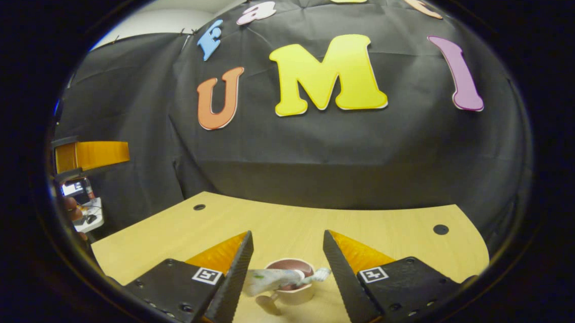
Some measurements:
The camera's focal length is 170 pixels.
How much farther the surface at <306, 236> is than the surface at <208, 267> from the camera: 32.1 centimetres.
Looking through the camera, the surface at <301, 240> is about 37.6 centimetres away.
The camera's distance to the surface at <200, 263> comes out to 7.5 centimetres.
